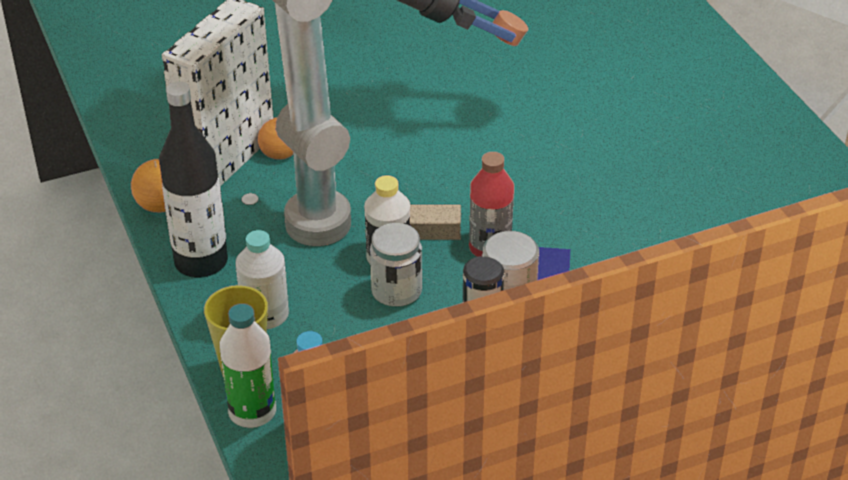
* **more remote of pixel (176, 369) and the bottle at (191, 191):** pixel (176, 369)
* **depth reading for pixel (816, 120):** 8.2 feet
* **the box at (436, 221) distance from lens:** 7.5 feet
